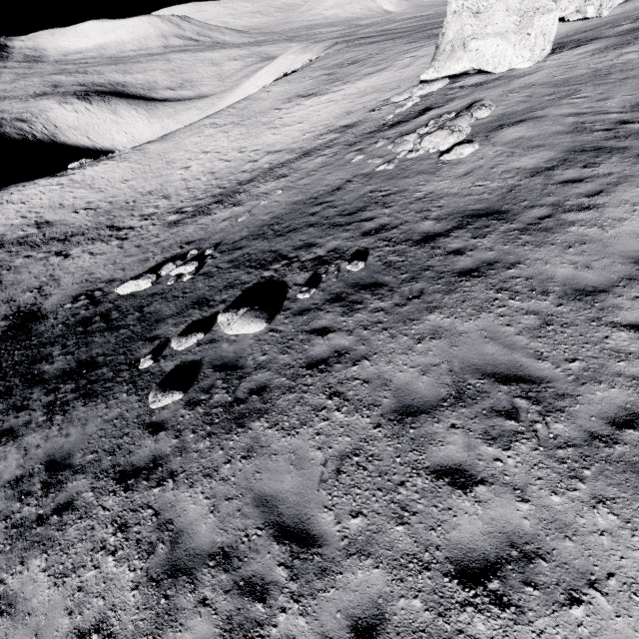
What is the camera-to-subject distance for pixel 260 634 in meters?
3.73

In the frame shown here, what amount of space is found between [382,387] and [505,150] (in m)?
10.8

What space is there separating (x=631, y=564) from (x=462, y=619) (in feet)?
5.96

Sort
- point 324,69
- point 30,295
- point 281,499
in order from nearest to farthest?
point 281,499
point 30,295
point 324,69

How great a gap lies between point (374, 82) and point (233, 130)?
16.1 m

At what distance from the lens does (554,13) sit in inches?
711

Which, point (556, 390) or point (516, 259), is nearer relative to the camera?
point (556, 390)

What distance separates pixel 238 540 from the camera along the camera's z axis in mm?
4570

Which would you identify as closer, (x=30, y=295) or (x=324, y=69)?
(x=30, y=295)

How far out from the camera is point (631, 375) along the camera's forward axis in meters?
4.68

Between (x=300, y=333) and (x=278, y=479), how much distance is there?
3513mm

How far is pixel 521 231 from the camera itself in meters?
8.05

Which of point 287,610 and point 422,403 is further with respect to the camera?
point 422,403

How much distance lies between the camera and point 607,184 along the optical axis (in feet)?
27.2

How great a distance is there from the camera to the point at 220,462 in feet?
18.5

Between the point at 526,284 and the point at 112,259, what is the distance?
22906 mm

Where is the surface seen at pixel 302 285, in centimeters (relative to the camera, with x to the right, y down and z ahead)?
(-53, -105, 973)

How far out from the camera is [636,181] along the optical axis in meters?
7.99

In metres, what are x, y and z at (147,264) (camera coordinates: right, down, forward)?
(-9.57, -3.08, 17.75)

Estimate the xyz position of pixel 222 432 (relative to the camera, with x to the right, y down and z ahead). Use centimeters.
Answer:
(-187, 218, 614)

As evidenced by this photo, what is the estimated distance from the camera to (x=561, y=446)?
4258 mm

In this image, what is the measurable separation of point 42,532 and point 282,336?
5.74m

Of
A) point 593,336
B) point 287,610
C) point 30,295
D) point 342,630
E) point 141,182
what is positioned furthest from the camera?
point 141,182
